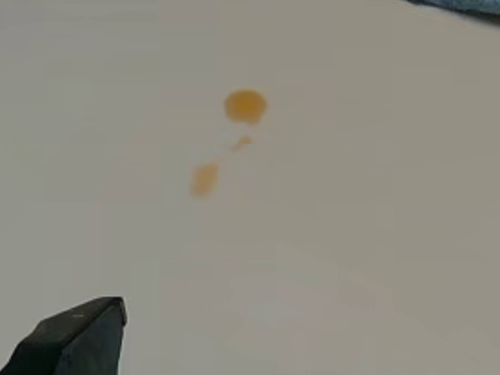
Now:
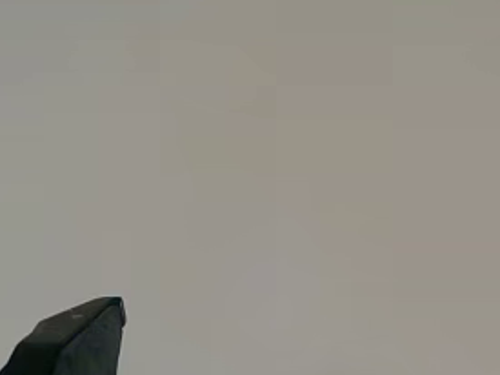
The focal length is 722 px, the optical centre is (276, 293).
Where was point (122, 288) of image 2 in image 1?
[146, 283]
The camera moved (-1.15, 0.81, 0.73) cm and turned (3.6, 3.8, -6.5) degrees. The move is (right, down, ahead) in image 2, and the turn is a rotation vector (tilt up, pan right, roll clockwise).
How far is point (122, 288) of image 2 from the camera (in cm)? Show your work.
Match in image 1: (146, 283)
Lens distortion: small
Corrected for the turn = (146, 283) rotated by (-3.6, -3.8, 6.5) degrees = (95, 311)
Shift in x = 95 - 122 = -27 px
Pixels from centre = 95 - 276 = -181 px
Depth = (focal length * move right - pixels from centre * move ahead) / shift = (722 * (-1.15) - (-181) * 0.73) / (-27) = (-830.3 - (-132.13)) / (-27) = -698.17 / (-27) = 25.9 cm
